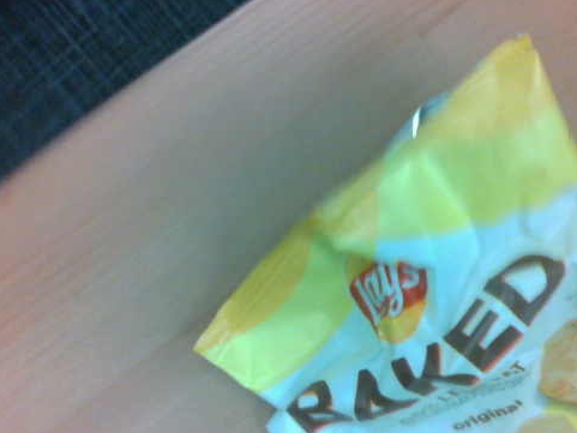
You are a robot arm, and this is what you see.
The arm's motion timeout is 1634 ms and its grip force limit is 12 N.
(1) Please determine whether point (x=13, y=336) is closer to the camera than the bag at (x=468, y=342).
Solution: No.
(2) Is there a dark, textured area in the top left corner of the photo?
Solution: Yes, the top left corner shows a dark, textured area.
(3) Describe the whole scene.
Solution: A yellow and pale blue bag of Lay's Baked original chips lies tilted on a light wooden surface. A dark, textured area is visible past the edge of the wood in the upper left. The photo is slightly blurry.
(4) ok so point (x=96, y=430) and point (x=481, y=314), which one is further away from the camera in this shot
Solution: Point (x=96, y=430).
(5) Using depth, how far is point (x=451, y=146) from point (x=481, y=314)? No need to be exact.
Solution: About 4 cm.
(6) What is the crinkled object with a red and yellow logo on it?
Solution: A bag of Lay's chips
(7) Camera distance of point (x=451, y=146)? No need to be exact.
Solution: About 17 cm.
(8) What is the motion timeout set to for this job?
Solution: The motion timeout is set to 1634 ms.
